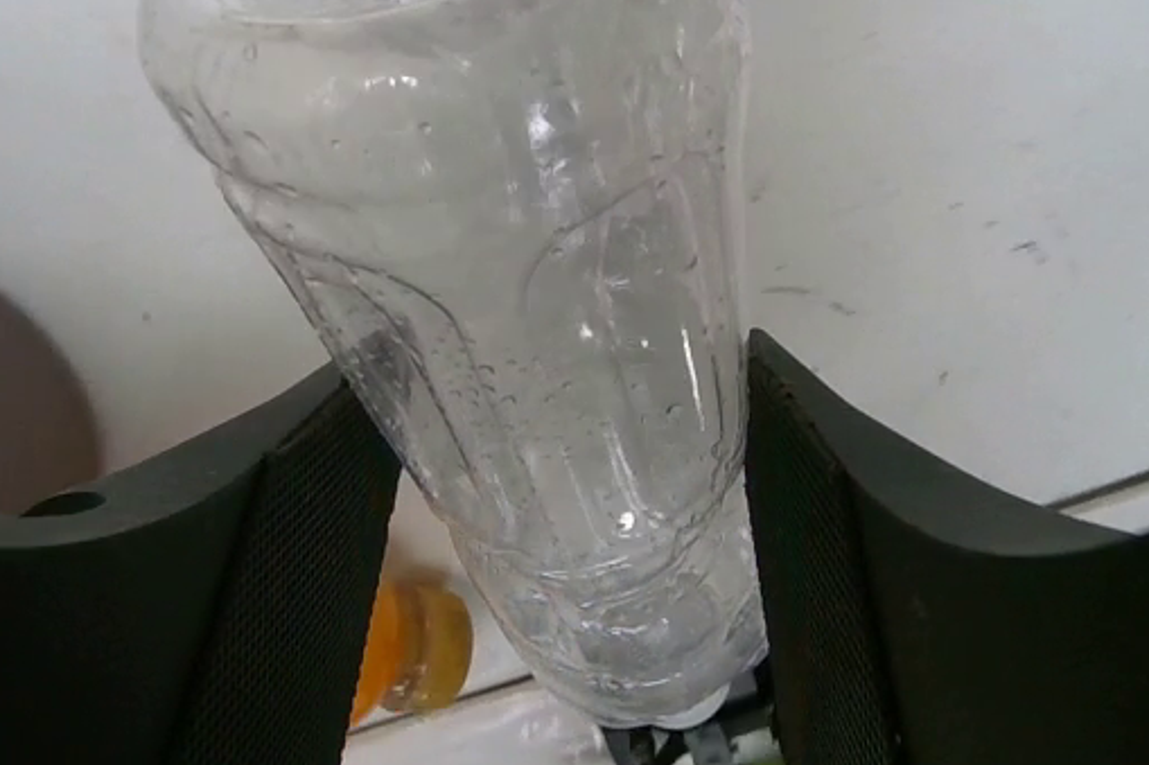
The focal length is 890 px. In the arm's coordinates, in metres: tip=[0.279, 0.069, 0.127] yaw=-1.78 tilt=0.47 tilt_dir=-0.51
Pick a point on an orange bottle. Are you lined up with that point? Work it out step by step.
Orange bottle: pixel (418, 639)
Where the gripper would land: (531, 136)
Gap right in the picture ~ -0.045 m
Gap up in the picture ~ -0.168 m
Picture right, in the arm's axes = (cos(yaw), sin(yaw)) = (cos(-1.78), sin(-1.78)) = (-0.208, -0.978)
Picture up, in the arm's axes = (-sin(yaw), cos(yaw)) = (0.978, -0.208)
Move = gap right * picture right + gap up * picture up = -0.045 * (-0.208, -0.978) + (-0.168) * (0.978, -0.208) = (-0.155, 0.079) m
Target = tip + move = (0.279, 0.069) + (-0.155, 0.079) = (0.124, 0.148) m
Length of the move = sqrt((-0.155)**2 + 0.079**2) = 0.174 m
Lined up (within 0.02 m)? 0.174 >= 0.02, so no
